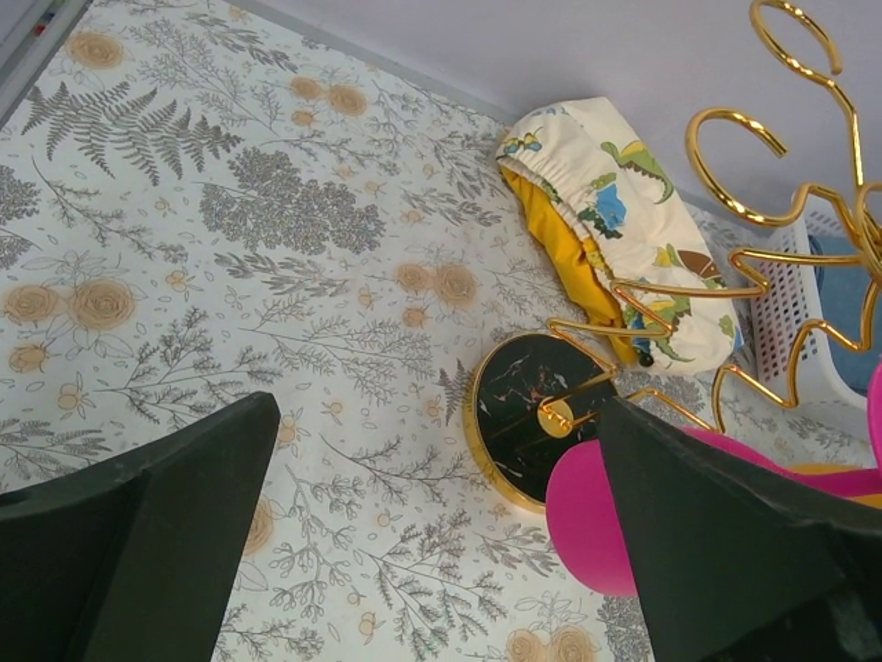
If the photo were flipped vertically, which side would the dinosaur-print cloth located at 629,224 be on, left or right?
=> right
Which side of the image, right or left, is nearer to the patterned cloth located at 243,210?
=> left
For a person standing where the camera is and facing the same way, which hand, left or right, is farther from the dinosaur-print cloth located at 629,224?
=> left
